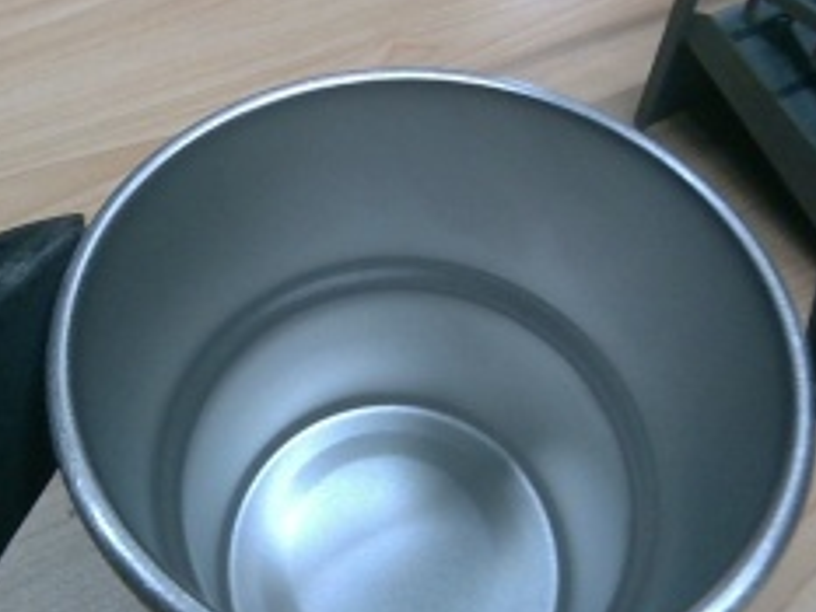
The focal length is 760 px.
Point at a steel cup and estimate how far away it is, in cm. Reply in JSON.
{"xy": [425, 368], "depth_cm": 13.0}
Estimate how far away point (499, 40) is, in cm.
25.3
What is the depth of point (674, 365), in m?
0.090
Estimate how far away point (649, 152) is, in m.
0.094
